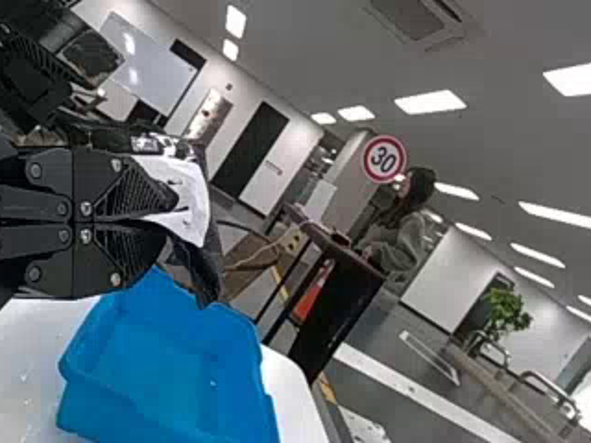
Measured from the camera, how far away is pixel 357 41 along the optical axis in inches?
149.79

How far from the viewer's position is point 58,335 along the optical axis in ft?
1.586

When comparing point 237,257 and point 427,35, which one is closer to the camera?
point 237,257

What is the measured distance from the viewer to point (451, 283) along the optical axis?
6.616m

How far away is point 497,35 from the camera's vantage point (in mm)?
2737

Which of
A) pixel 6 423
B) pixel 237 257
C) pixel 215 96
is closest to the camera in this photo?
pixel 6 423

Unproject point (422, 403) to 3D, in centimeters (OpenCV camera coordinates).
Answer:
(117.9, 170.3, 375.4)

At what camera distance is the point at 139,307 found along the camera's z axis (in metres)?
0.625

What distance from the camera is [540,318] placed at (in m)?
6.244

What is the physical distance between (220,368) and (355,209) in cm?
492.6

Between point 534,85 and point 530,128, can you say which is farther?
point 530,128

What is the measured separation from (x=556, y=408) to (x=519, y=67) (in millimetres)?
5102

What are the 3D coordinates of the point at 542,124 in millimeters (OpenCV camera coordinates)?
(2040, -805, 3324)

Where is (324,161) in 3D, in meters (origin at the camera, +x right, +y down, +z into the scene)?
(0.470, -1.002, 6.701)

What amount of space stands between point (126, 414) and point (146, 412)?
18 millimetres

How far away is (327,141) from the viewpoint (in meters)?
6.691

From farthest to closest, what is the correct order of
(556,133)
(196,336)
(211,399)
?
1. (556,133)
2. (196,336)
3. (211,399)

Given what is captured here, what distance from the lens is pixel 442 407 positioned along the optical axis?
12.981 ft

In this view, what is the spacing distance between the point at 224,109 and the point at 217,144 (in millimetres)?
585

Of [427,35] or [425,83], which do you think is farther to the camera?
[425,83]

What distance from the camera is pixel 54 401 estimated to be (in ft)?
1.290

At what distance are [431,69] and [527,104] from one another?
0.844 metres

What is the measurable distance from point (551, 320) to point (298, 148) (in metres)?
4.770
